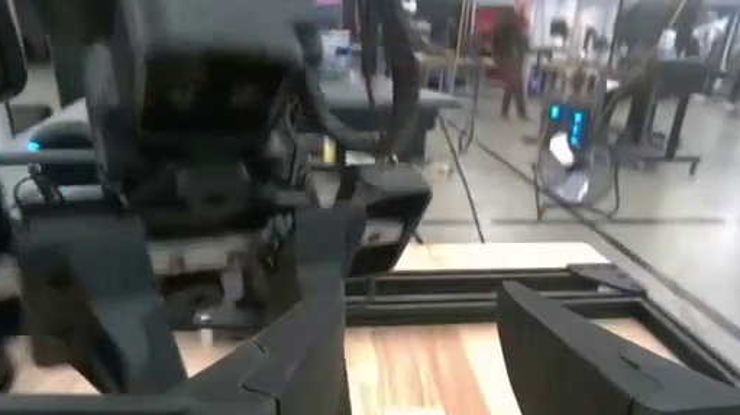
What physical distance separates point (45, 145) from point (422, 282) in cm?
62.3

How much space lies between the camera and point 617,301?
1.485 ft

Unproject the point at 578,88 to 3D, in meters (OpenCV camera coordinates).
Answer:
(1.874, -1.065, 4.164)

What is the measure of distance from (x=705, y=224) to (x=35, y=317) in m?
3.625

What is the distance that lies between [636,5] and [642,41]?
0.307 m

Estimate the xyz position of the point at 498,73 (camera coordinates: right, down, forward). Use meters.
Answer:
(1.174, -1.223, 4.241)

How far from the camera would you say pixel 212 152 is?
0.155m

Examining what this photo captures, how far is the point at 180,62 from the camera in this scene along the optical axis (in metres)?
0.122

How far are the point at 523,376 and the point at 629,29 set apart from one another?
15.700ft

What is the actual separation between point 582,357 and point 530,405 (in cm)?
2.3

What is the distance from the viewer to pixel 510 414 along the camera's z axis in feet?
1.100

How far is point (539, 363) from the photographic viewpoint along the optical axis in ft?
0.268

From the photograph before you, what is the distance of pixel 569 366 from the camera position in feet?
0.236

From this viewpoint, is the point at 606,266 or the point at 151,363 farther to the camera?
the point at 606,266

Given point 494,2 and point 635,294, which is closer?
point 635,294

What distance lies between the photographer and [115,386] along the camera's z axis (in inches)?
4.53

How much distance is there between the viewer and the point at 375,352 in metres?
0.399

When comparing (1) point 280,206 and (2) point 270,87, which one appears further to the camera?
(1) point 280,206

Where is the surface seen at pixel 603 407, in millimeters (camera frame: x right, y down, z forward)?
(32, 28, 63)

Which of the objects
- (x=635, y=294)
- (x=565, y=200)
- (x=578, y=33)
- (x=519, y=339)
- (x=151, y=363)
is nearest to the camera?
(x=519, y=339)

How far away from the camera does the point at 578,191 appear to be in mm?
3004

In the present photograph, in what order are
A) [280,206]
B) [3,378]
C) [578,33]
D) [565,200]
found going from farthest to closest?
[578,33] → [565,200] → [3,378] → [280,206]

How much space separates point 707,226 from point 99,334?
3592 millimetres
